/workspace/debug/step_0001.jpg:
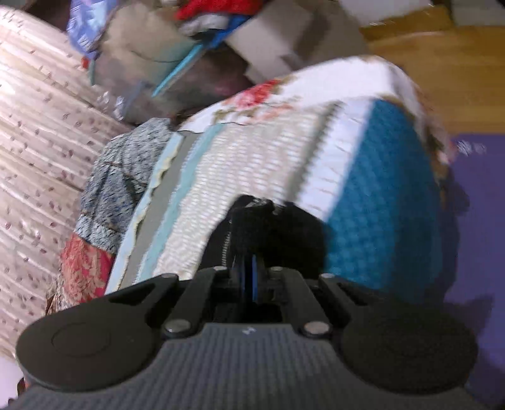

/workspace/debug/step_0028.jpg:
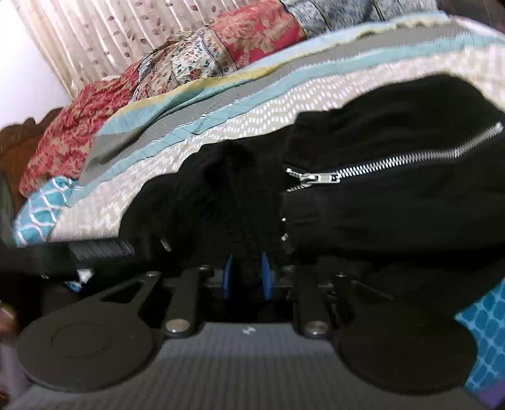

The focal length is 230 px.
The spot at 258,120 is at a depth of 328 millimetres.
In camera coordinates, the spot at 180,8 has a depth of 863 millimetres.
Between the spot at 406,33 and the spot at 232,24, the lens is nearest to the spot at 406,33.
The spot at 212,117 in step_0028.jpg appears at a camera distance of 441 millimetres.
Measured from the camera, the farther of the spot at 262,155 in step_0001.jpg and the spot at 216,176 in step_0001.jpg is the spot at 216,176 in step_0001.jpg.
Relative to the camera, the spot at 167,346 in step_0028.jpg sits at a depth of 48 millimetres.
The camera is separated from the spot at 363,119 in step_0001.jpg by 213 millimetres.
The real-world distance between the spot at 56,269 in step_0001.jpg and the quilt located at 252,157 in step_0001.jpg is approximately 1348 millimetres.
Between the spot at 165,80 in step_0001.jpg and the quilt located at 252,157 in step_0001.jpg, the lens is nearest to the quilt located at 252,157 in step_0001.jpg.
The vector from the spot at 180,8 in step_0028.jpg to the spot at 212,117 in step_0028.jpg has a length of 979 millimetres.
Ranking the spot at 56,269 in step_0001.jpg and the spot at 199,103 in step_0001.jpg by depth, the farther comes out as the spot at 56,269 in step_0001.jpg.
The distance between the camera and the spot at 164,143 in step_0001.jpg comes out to 636 millimetres.
